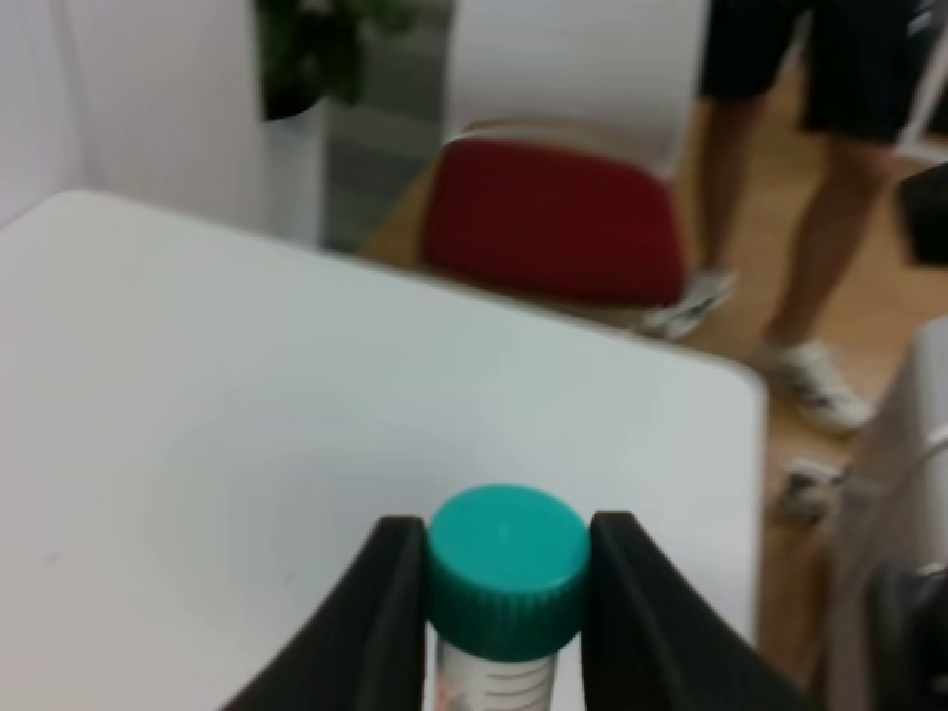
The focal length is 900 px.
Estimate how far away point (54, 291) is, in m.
0.642
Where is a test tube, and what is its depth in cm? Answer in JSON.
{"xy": [508, 547], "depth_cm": 11.1}
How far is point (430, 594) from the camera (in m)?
0.112
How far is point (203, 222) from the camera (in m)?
0.735
